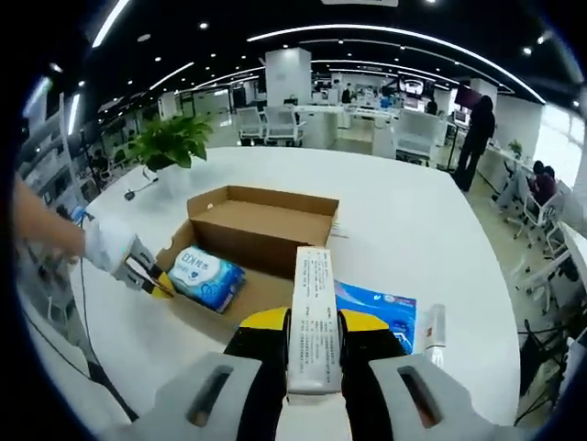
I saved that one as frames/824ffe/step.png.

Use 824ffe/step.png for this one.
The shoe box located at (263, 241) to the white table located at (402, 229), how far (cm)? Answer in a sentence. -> Between the shoe box located at (263, 241) and the white table located at (402, 229), the distance is 34.4 centimetres.
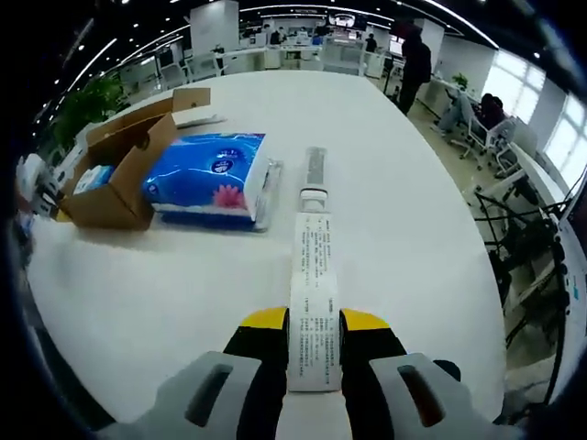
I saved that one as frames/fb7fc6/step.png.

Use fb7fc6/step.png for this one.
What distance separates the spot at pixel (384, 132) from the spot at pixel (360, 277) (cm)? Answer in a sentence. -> The distance of the spot at pixel (384, 132) from the spot at pixel (360, 277) is about 31.9 centimetres.
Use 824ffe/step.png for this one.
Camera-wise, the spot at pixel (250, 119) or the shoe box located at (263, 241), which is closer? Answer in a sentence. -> The nearer to the camera, of the spot at pixel (250, 119) and the shoe box located at (263, 241), is the shoe box located at (263, 241).
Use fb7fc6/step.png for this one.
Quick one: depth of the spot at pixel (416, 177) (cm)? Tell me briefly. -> The spot at pixel (416, 177) sits 27.4 centimetres from the camera.
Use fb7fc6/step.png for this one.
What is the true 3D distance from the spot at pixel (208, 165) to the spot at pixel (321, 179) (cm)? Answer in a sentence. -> The real-world distance between the spot at pixel (208, 165) and the spot at pixel (321, 179) is approximately 11.6 centimetres.
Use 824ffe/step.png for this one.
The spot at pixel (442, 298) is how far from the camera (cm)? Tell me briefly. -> The depth of the spot at pixel (442, 298) is 29.2 centimetres.
